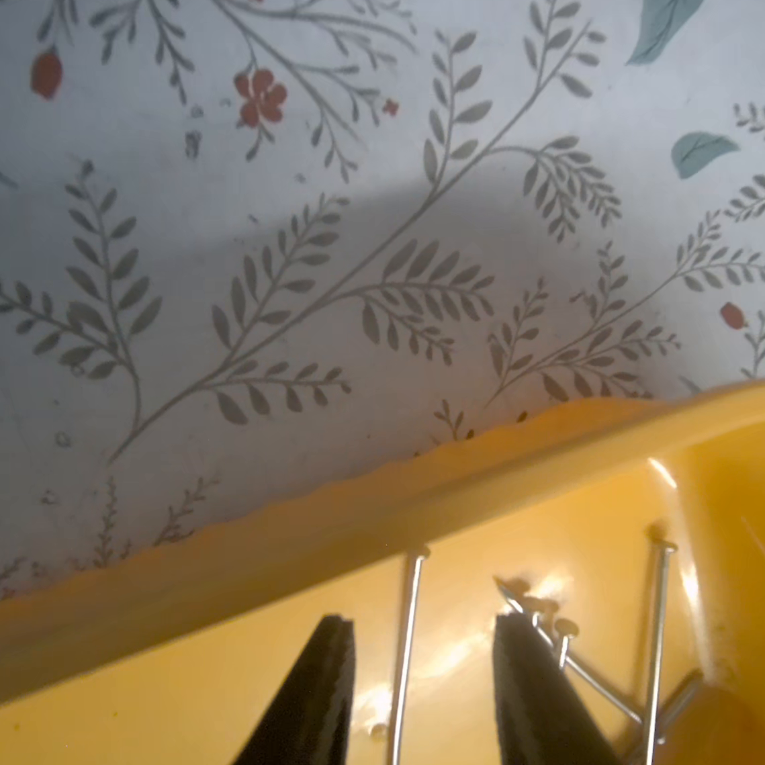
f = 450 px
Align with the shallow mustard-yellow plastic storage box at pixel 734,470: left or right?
right
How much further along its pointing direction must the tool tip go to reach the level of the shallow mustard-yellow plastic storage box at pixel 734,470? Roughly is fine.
about 3 cm
